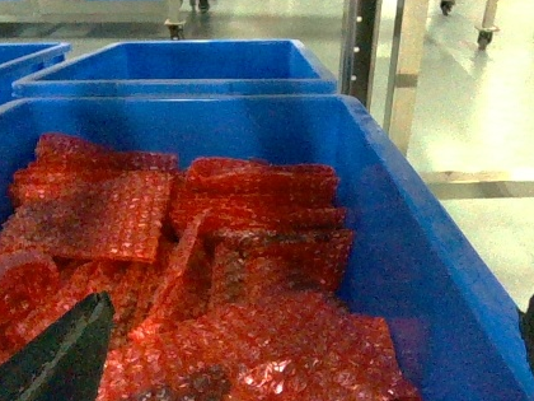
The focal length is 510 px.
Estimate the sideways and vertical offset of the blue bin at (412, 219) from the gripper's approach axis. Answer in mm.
right 64, down 75

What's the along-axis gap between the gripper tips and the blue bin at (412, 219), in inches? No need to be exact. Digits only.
6

